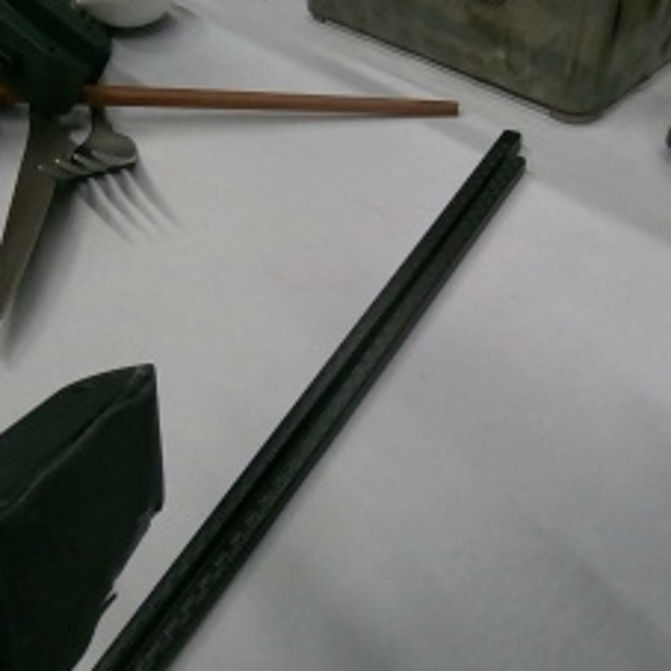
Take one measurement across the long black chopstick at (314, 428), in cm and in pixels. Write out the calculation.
Actual size ≈ 1.2 cm
Edge pixels: (291, 411), (331, 441)
Size in the image = √((331 − 291)² + (441 − 411)²) = 50 px
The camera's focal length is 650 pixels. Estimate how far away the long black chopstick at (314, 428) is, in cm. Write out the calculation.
Distance = focal length × actual size ÷ size in the image = 650 × 1.2 ÷ 50 = 15.6 cm
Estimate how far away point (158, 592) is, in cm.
12.5
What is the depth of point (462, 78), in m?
0.239
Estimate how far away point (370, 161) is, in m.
0.212
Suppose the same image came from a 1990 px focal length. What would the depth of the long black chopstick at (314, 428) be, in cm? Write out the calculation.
Distance = focal length × actual size ÷ size in the image = 1990 × 1.2 ÷ 50 = 47.8 cm
